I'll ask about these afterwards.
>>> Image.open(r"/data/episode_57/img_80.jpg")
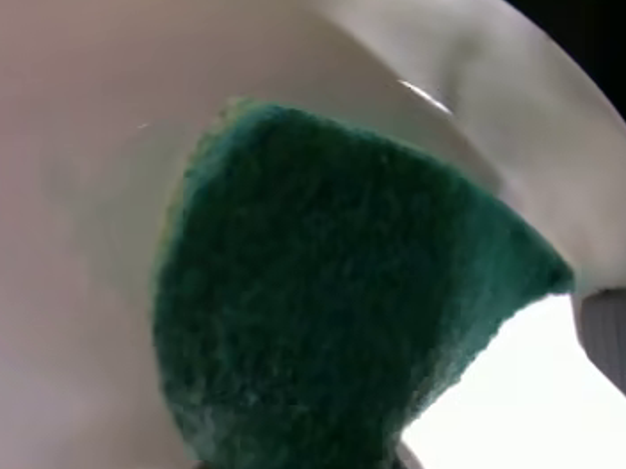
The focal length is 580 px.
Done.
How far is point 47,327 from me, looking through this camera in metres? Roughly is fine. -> 0.09 m
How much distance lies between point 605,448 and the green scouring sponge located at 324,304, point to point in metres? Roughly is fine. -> 0.08 m
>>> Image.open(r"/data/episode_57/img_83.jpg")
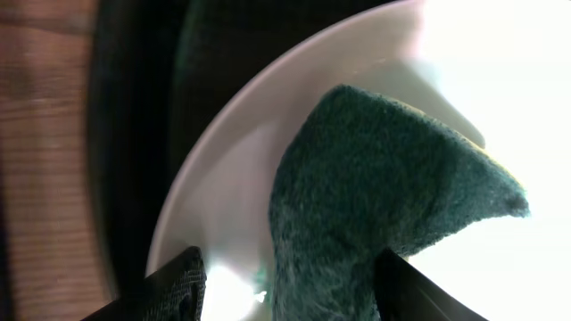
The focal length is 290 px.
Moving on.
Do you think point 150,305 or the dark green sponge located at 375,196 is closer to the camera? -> Point 150,305
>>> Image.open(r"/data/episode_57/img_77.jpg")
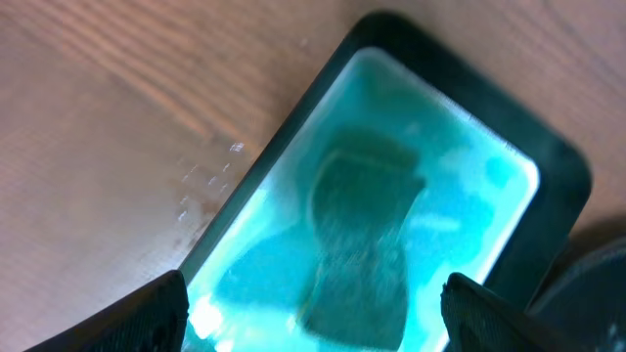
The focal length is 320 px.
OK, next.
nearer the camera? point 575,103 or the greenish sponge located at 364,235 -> The greenish sponge located at 364,235
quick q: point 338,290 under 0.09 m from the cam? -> Nope
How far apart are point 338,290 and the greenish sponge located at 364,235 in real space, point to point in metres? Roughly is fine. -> 0.04 m
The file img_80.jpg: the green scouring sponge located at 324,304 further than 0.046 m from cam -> Yep
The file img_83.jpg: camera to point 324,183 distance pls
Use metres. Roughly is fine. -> 0.09 m
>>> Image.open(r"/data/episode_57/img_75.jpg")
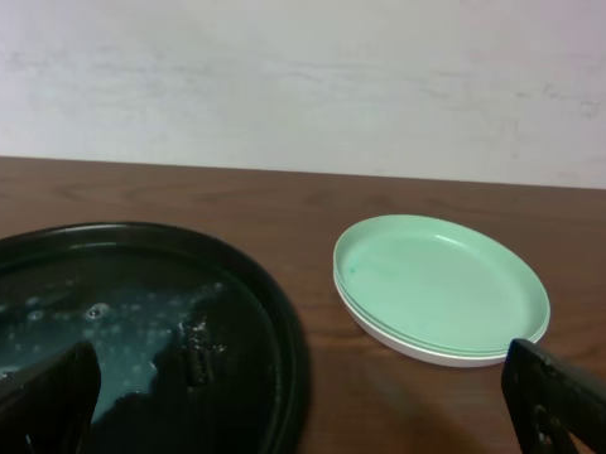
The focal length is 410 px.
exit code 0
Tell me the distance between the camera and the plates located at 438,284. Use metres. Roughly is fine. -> 0.39 m
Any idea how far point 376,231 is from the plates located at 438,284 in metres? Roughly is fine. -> 0.08 m
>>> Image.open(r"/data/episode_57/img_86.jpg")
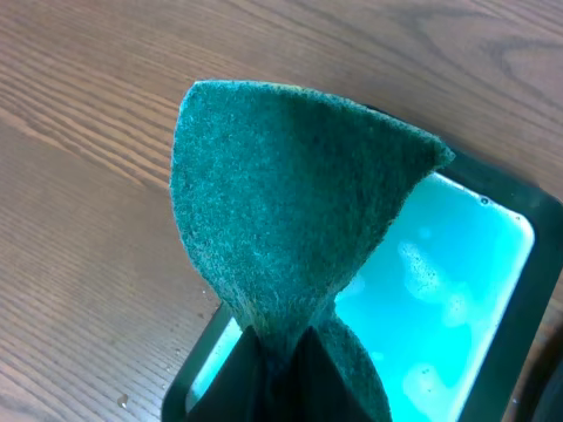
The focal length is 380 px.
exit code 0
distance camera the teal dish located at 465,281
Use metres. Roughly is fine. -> 0.29 m
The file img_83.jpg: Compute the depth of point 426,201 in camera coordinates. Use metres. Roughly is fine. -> 0.09 m
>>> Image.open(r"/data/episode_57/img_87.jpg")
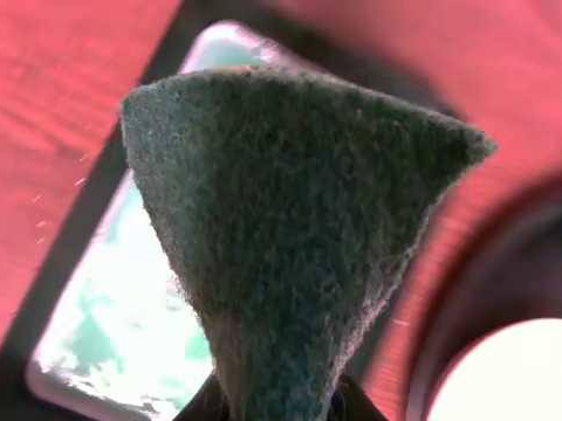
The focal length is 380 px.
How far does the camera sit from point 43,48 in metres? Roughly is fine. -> 0.24 m
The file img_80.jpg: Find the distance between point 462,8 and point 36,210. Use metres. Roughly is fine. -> 0.07 m
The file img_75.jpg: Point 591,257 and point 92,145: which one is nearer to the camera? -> Point 591,257
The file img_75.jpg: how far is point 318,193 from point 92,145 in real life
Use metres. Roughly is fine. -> 0.35 m
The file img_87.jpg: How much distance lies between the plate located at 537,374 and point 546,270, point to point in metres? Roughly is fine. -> 0.07 m
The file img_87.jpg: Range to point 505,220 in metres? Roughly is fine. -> 0.28 m
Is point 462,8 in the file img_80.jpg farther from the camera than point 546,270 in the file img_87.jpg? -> Nope
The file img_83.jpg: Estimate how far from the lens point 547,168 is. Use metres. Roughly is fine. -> 0.10 m
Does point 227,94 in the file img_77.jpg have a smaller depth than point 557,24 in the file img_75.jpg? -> Yep
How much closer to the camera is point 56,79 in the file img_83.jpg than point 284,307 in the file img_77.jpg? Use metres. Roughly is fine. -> 0.12 m
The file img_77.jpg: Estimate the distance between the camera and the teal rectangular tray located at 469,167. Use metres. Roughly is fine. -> 0.23 m
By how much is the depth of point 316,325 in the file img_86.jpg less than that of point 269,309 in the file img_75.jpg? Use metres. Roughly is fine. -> 0.25 m
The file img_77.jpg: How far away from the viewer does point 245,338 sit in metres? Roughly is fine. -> 0.21 m
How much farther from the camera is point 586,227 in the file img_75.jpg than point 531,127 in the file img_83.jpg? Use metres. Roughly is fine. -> 0.41 m
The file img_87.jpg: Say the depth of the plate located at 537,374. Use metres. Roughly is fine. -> 0.27 m
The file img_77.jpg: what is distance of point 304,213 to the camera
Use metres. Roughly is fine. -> 0.22 m
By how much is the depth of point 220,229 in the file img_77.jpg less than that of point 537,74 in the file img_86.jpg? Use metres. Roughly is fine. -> 0.13 m
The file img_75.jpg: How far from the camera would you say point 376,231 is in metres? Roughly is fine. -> 0.43 m
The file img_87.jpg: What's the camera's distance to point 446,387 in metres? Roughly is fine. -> 0.25 m
